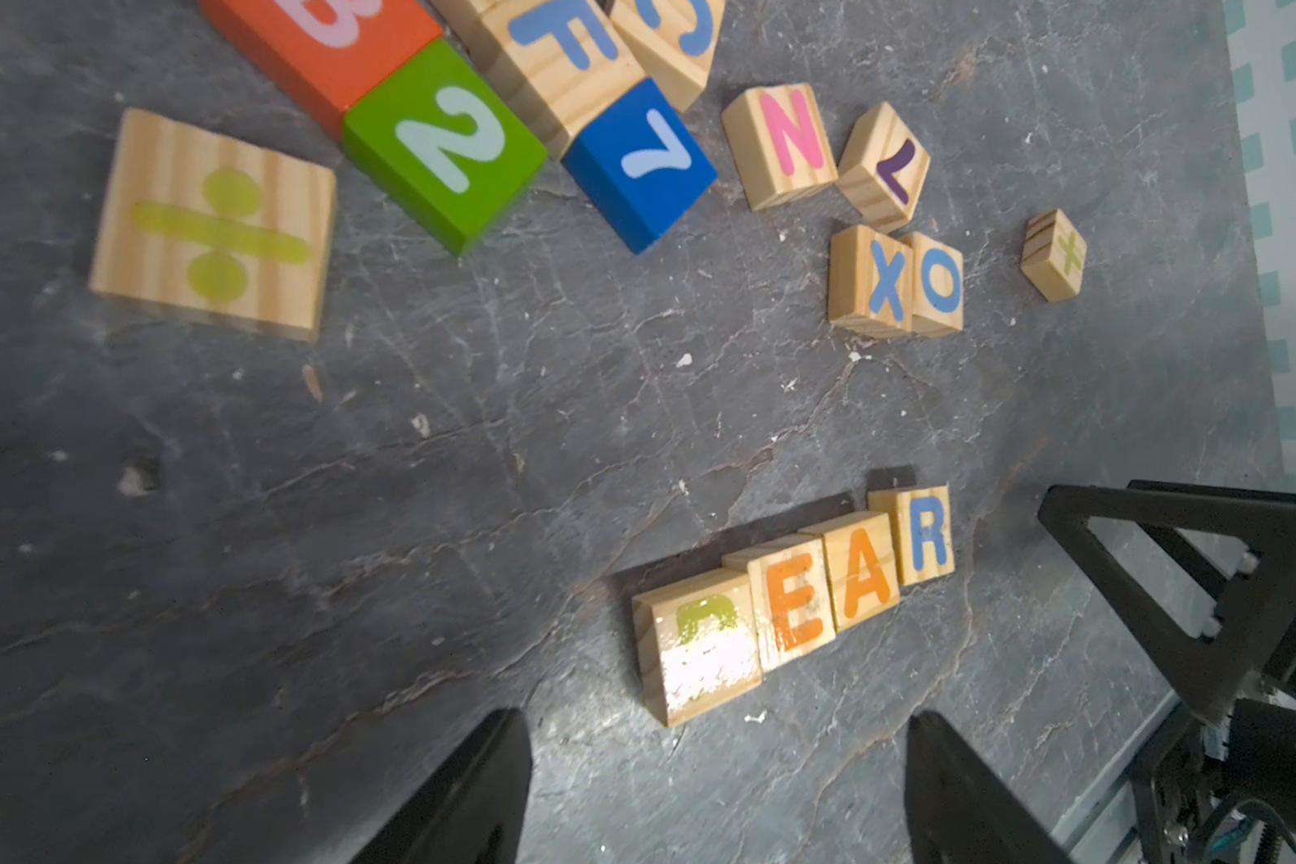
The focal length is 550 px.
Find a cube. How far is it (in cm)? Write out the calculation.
Location: (216, 223)
Edges: (199, 321), (237, 140)
Span in the image = √((237 - 199)² + (321 - 140)²) = 185 px
True span ≈ 3.1 cm
Depth = focal length × true span / span in the image = 550 × 3.1 / 185 = 9.2 cm
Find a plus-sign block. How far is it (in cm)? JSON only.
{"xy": [1057, 246], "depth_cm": 25.9}
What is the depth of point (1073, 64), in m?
0.314
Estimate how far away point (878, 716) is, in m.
0.197
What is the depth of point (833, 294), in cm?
19.3
